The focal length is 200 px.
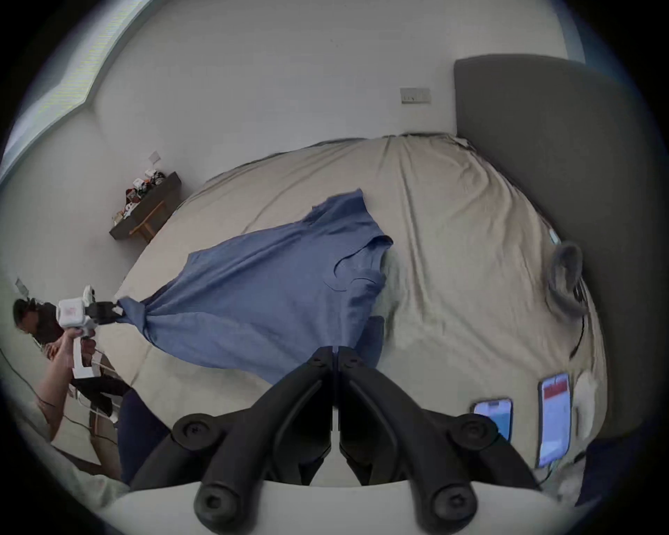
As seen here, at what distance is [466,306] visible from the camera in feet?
0.987

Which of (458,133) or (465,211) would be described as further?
(458,133)

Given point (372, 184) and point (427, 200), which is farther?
point (372, 184)

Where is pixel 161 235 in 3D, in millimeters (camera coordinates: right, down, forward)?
(-1075, -205, 918)

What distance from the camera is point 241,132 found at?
1.076 meters

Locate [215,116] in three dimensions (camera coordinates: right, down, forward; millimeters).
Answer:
(-837, -1070, 956)

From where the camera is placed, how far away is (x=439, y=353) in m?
0.267

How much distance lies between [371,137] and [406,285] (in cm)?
110.5

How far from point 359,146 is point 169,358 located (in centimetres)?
121.0

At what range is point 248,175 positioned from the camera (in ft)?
3.482

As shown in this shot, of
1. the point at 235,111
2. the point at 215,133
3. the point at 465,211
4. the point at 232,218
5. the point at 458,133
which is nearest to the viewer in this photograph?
the point at 465,211

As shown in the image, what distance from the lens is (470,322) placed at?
281mm

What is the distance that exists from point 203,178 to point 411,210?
1.733 metres

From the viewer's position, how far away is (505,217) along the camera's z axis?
0.403m

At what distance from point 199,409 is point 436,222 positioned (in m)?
0.685

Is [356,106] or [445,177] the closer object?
[445,177]

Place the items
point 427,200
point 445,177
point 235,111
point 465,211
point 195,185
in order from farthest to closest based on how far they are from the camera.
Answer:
point 195,185 > point 235,111 > point 445,177 > point 427,200 > point 465,211

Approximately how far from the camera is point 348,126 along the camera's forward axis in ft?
3.352

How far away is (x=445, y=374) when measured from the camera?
24.3cm

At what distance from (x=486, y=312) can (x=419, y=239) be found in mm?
218

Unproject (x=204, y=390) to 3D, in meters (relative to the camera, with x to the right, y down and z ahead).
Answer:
(-0.267, 0.253, 0.299)

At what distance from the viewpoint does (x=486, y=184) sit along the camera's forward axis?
51.1cm

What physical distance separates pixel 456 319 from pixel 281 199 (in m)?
0.681
